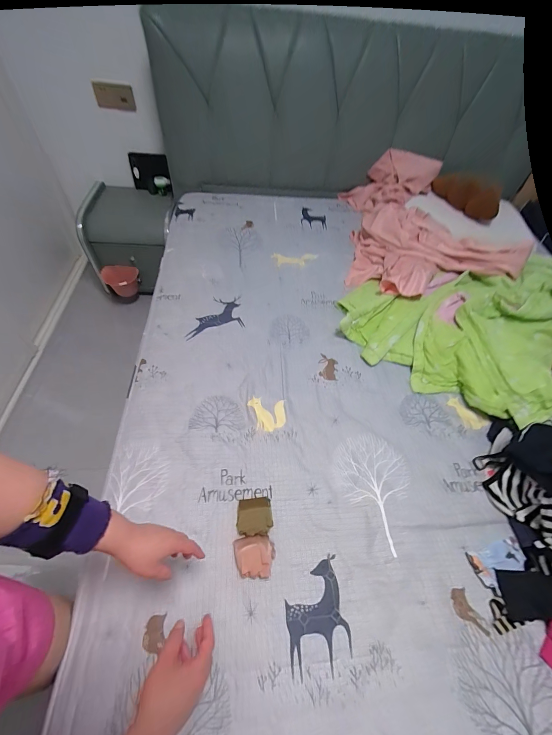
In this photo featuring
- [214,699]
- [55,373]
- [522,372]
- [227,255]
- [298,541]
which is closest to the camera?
[214,699]

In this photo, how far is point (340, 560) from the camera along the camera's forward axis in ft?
2.140

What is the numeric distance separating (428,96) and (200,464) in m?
1.615

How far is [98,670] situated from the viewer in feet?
1.749

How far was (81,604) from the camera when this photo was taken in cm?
58.6

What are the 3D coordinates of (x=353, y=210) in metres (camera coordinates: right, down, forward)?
(0.348, -0.702, 1.347)

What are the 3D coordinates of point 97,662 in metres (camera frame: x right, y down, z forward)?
(-0.320, 0.527, 0.539)

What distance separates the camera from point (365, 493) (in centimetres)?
73.9

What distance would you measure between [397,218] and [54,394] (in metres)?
1.788

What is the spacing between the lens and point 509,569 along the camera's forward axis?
0.649 metres

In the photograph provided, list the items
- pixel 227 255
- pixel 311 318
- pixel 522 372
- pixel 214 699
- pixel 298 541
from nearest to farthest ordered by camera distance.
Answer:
pixel 214 699 < pixel 298 541 < pixel 522 372 < pixel 311 318 < pixel 227 255

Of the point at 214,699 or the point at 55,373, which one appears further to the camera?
the point at 55,373

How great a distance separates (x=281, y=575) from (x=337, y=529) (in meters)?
0.158

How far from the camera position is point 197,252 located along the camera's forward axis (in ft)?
3.944

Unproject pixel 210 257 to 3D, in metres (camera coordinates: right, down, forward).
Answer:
(-0.256, -0.432, 1.181)

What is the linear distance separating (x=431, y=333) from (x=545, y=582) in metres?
0.633

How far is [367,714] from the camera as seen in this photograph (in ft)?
1.709

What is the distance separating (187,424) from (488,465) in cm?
79.3

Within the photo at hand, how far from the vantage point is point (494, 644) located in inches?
23.22

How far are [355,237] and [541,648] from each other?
1298mm

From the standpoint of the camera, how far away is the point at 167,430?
80.7cm

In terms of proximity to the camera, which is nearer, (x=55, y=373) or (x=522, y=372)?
(x=522, y=372)

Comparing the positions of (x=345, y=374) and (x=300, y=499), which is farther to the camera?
(x=345, y=374)
